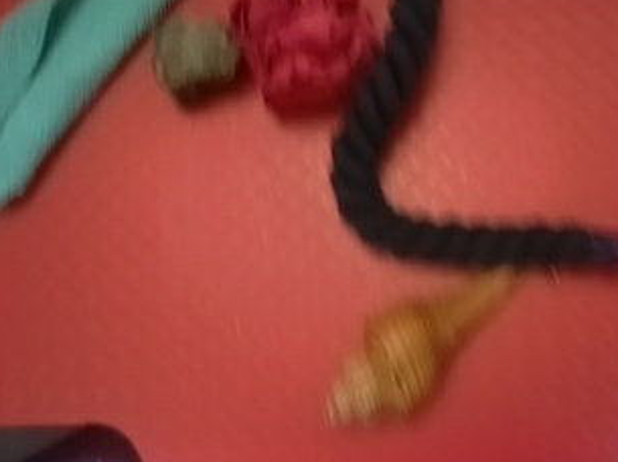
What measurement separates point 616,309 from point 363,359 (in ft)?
0.313

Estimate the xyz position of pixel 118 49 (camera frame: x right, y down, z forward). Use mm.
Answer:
(-75, -72, 270)

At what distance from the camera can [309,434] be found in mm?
248

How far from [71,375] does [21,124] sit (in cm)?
10.0

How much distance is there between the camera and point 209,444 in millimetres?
254

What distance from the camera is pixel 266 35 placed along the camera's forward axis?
0.233m

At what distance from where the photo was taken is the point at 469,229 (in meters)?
0.234

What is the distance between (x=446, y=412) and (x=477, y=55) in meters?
0.136

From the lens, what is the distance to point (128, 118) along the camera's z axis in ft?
0.895

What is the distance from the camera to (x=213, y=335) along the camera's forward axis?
0.846ft

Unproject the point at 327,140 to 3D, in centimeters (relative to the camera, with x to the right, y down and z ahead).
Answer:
(0.7, -3.5, 25.8)

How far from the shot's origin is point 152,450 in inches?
10.12

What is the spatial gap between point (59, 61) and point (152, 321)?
10.9 cm

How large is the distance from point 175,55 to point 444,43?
102 mm

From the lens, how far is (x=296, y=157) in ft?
0.853

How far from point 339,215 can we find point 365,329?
0.139 ft

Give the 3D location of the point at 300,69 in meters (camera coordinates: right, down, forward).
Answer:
(-0.003, -0.054, 0.224)

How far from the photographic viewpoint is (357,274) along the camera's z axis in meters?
0.252
